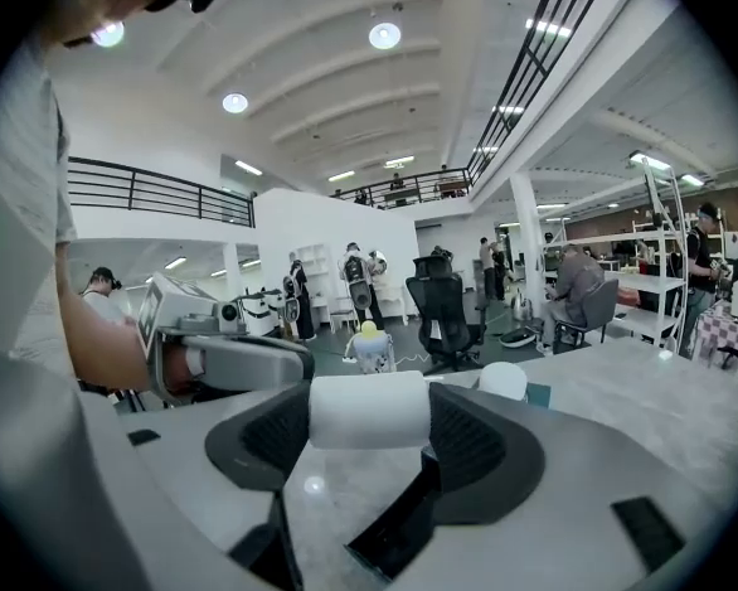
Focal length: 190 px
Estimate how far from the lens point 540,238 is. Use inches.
90.5in
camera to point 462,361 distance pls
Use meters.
1.782m
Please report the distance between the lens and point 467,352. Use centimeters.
170.5cm
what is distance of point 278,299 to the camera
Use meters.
4.304m
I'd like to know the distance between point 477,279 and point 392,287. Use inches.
125.5in
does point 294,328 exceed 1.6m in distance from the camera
Yes
